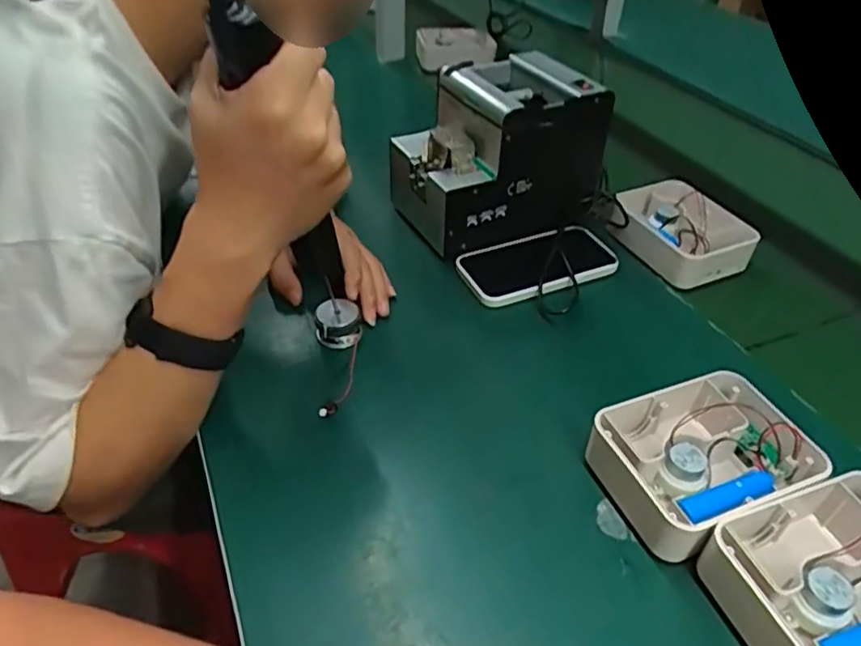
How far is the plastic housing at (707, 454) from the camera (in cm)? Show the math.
Edges: (614, 507), (780, 410)
Actual span ≈ 12.9 cm
Span in the image = √((780 − 614)² + (507 − 410)²) = 192 px
Focal length ≈ 630 px
Depth = focal length × actual span ÷ span in the image = 630 × 12.9 ÷ 192 = 42.3 cm
